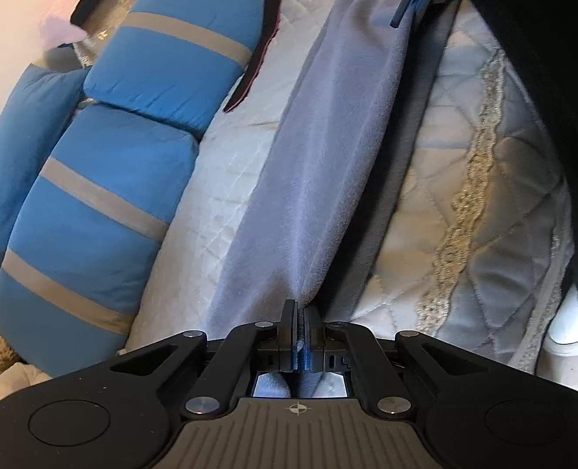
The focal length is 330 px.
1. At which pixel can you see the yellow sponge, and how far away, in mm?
I don't see a yellow sponge.
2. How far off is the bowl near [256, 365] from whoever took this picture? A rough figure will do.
I can't spot any bowl.
3. Camera distance of the surface at [484, 460]? A rough figure will do.
38 mm or so.
4. What distance is the surface at [514, 195] from the camera at? A rough figure will do.
It's 142 mm away.
